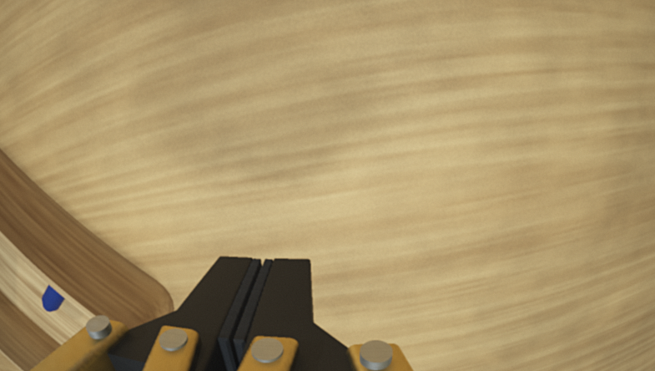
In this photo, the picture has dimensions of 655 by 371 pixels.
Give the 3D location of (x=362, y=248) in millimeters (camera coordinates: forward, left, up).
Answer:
(143, -15, -27)

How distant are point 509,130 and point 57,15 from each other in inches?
8.25

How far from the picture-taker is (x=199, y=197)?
13.9 cm

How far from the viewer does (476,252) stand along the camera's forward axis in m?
0.142

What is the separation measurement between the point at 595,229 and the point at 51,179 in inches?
11.03

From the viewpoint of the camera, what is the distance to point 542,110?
0.121 m

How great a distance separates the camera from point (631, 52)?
108 mm

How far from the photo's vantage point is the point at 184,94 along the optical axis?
4.94 inches

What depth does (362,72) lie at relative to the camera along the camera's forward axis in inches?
4.75

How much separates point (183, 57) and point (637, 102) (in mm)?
206

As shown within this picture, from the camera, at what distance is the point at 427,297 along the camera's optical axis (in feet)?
0.493

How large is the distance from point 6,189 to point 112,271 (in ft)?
0.245

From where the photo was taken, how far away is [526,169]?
0.424 feet

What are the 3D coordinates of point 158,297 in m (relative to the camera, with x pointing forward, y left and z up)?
(0.147, 0.082, -0.053)

